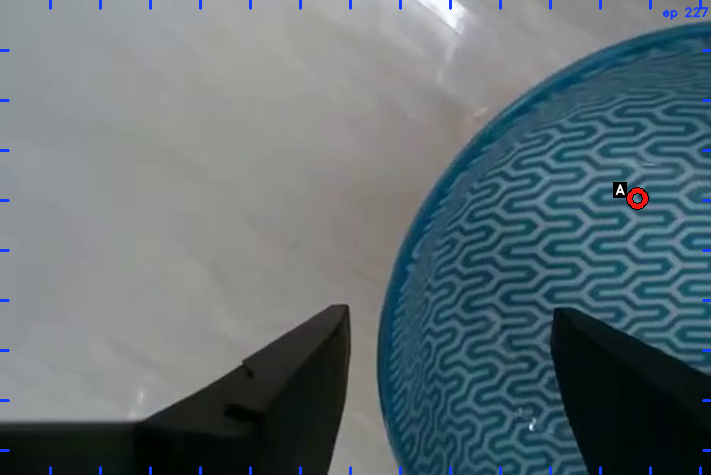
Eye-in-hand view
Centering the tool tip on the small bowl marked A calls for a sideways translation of 2 inches to the right.
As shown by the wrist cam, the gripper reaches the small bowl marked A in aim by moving up.
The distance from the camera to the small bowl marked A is 5 inches.
